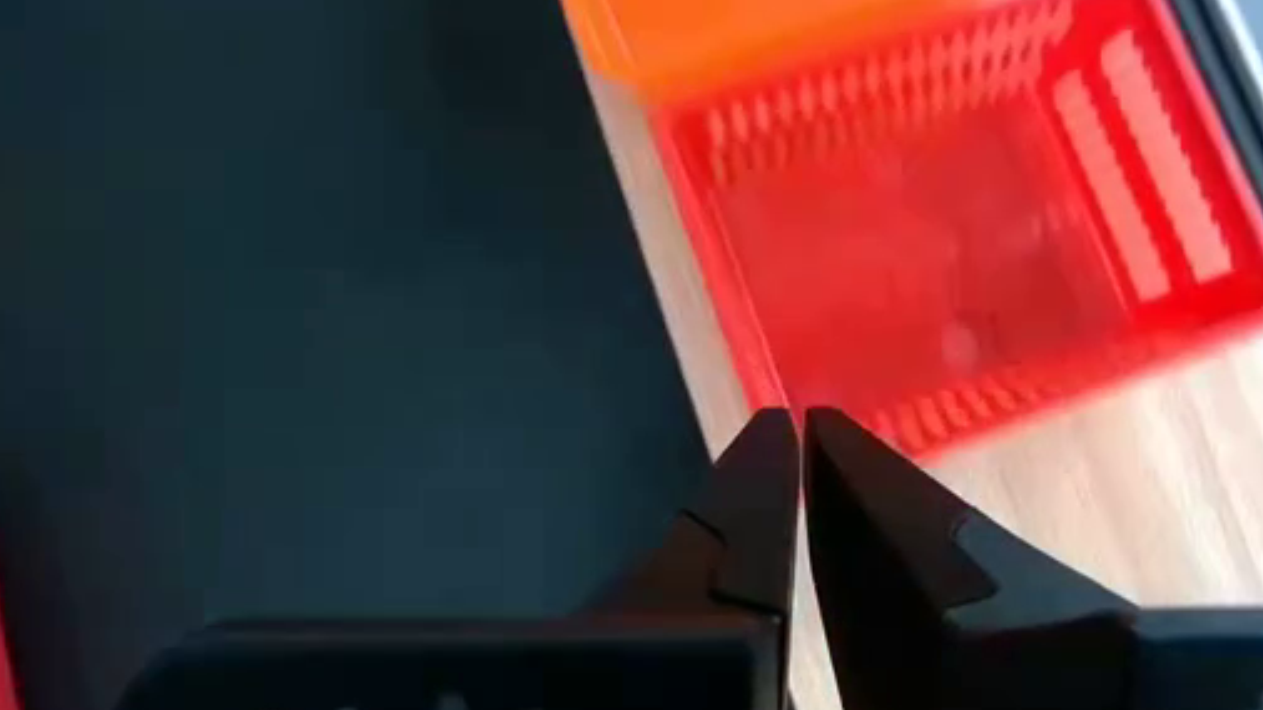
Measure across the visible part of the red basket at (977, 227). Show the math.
Actual span: about 14.7 cm
Edges: (717, 307), (1220, 129)
Span in pixels = sqrt((1220 - 717)^2 + (307 - 129)^2) = 534 px
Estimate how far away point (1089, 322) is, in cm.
27.1
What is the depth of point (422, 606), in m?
0.285
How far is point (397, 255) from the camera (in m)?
0.306
